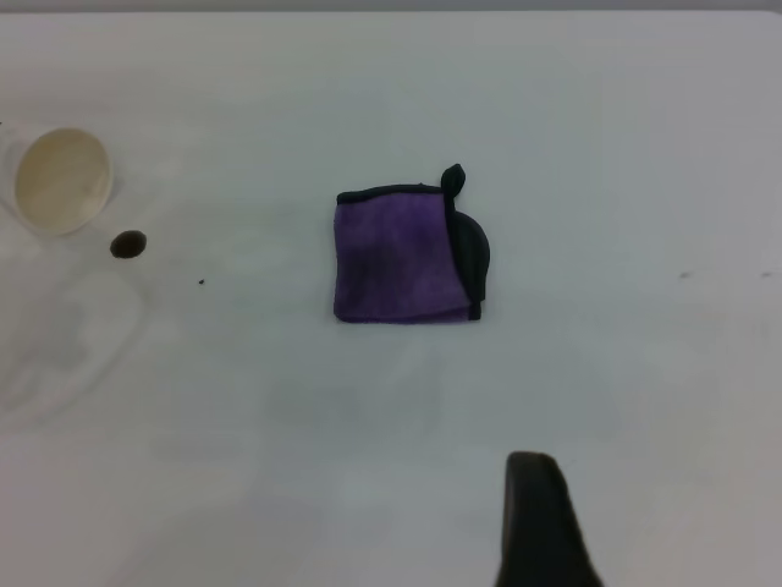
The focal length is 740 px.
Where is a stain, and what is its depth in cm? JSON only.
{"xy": [126, 245], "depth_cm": 60.8}
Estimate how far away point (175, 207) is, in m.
0.627
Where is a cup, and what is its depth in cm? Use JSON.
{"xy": [61, 182], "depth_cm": 63.3}
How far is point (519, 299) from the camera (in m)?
0.562
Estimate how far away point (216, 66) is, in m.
0.722
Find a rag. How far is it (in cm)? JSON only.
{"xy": [403, 258], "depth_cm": 57.7}
